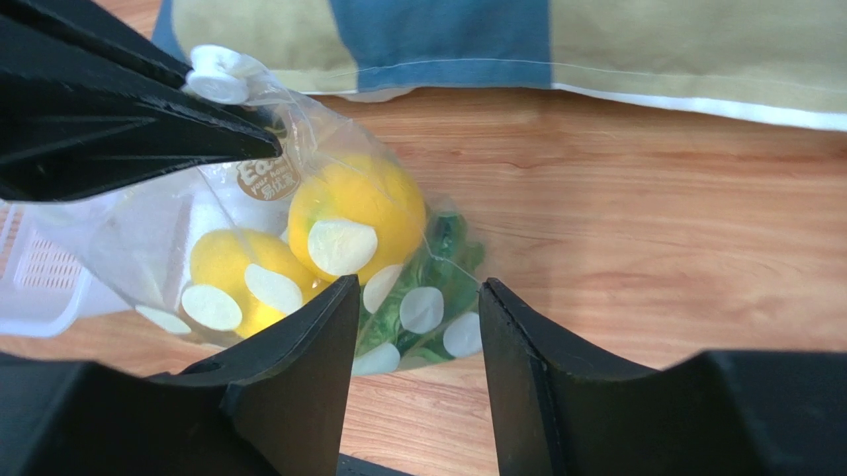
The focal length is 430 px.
State whether the bag at column 219, row 242 appears left or right of the gripper.
=> left
From the fingertips, how far forward (along the gripper axis) is the bag at column 219, row 242, in cm? Round it.
=> 3
